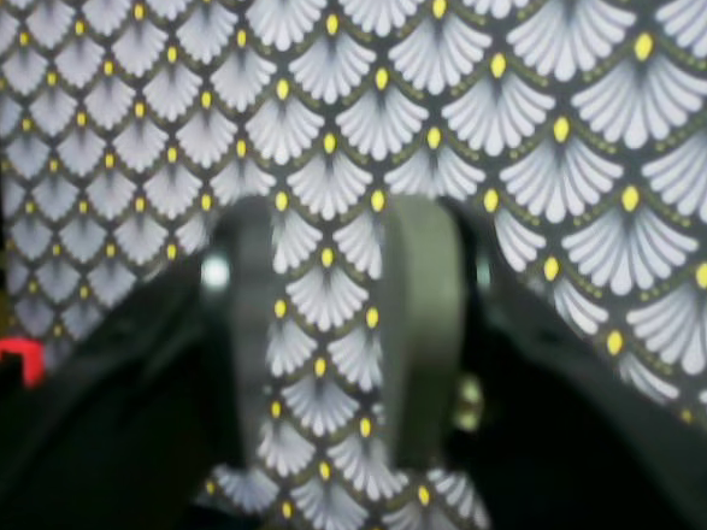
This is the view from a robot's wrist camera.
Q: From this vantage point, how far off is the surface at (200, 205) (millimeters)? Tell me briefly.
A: From the viewpoint of this photo, the surface at (200, 205) is 259mm away.
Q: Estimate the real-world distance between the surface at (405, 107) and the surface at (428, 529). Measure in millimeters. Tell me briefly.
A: The surface at (405, 107) and the surface at (428, 529) are 139mm apart.
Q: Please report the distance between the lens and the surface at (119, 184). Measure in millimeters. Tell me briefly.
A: The camera is separated from the surface at (119, 184) by 283mm.
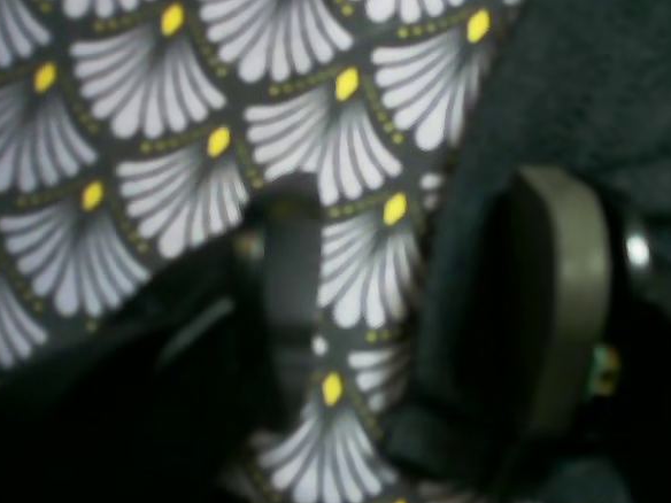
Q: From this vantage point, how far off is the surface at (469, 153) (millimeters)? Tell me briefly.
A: From the viewpoint of this photo, the surface at (469, 153) is 115mm away.
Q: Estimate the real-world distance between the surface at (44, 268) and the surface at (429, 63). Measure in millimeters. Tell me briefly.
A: The surface at (44, 268) and the surface at (429, 63) are 89mm apart.
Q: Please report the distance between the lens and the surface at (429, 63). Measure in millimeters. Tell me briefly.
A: The camera is separated from the surface at (429, 63) by 123mm.
